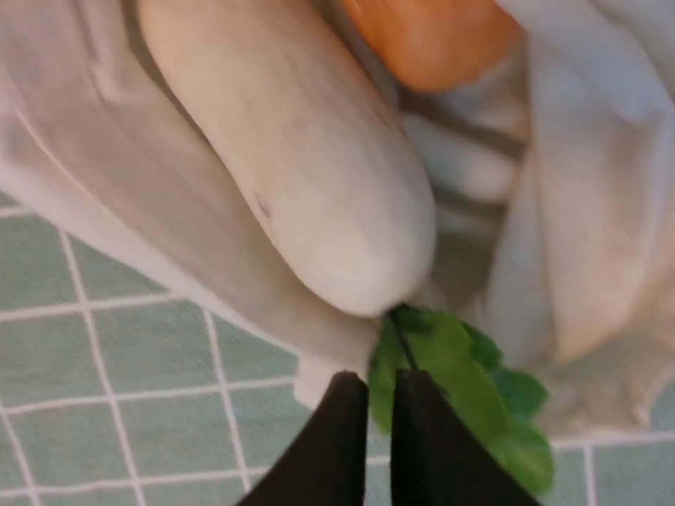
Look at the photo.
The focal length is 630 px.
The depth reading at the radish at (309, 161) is 17 centimetres.
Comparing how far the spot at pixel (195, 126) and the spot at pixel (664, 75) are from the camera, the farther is the spot at pixel (195, 126).
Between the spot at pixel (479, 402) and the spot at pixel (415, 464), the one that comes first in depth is the spot at pixel (415, 464).
